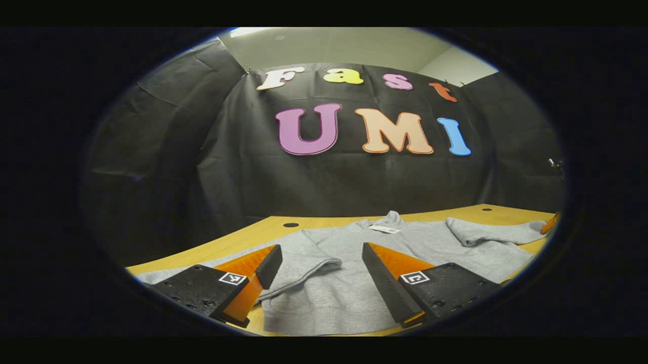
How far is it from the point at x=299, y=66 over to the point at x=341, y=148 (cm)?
Close to 65.3 centimeters.

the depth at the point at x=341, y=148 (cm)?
Estimated at 64.9 centimeters.

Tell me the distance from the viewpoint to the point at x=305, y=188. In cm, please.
Its depth is about 66.9 centimeters.

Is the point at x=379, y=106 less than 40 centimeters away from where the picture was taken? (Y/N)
N

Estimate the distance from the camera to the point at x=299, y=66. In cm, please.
The camera is 69.3 centimeters from the point at x=299, y=66.

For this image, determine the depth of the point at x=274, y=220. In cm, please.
The point at x=274, y=220 sits about 60.2 centimeters away.

